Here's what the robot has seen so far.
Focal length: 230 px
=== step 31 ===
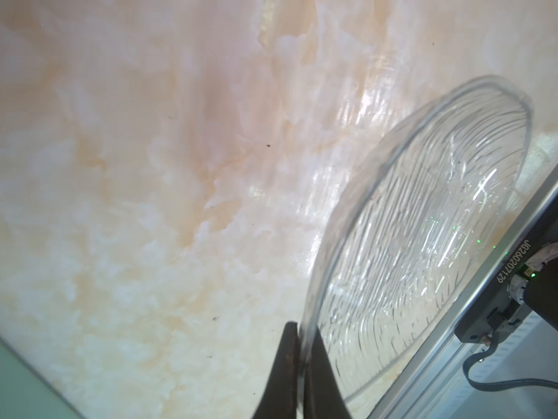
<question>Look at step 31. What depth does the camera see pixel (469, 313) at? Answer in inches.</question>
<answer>9</answer>
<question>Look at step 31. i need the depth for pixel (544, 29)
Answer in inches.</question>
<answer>5</answer>
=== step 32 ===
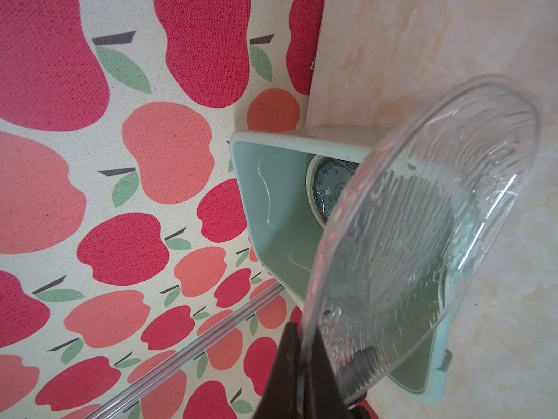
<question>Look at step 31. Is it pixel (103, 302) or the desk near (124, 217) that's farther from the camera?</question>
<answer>pixel (103, 302)</answer>
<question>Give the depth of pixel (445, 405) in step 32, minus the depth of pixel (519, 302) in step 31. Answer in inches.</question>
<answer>10</answer>
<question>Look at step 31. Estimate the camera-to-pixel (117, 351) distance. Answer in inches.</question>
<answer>8</answer>
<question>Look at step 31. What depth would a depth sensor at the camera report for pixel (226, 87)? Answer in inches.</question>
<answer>5</answer>
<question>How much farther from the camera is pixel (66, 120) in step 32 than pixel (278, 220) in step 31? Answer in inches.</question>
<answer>6</answer>
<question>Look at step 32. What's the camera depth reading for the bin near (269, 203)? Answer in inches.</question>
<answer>19</answer>
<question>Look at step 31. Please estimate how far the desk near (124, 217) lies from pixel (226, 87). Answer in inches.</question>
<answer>4</answer>
